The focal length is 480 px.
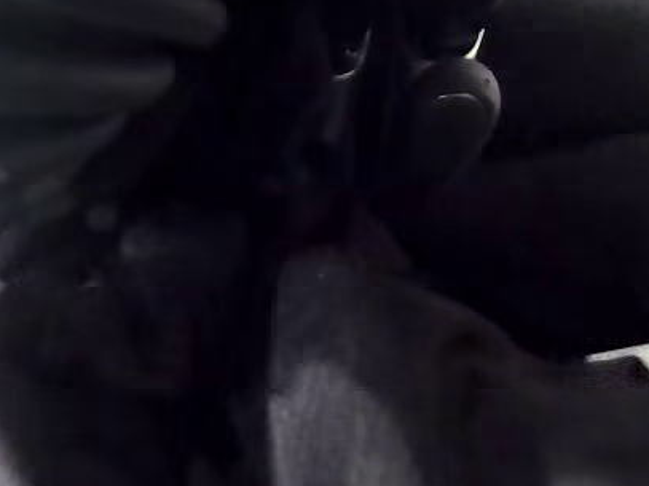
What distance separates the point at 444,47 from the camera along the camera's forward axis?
7.3cm

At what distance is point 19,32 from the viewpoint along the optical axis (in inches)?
1.47

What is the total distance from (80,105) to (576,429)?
55mm

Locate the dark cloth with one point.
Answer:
(405, 485)

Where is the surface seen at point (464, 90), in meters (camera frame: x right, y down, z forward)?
(0.020, -0.022, 0.077)

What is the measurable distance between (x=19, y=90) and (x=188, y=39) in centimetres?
1.6

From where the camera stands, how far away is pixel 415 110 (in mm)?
79

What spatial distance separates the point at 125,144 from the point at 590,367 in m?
0.06

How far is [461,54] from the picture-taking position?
0.250 ft

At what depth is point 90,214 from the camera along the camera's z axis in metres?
0.06

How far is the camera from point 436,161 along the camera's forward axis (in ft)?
0.27

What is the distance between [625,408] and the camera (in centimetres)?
4.8

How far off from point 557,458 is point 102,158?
2.21 inches

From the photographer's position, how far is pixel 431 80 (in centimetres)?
7.7

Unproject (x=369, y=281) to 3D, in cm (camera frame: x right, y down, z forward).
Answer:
(0.5, 0.4, 5.7)
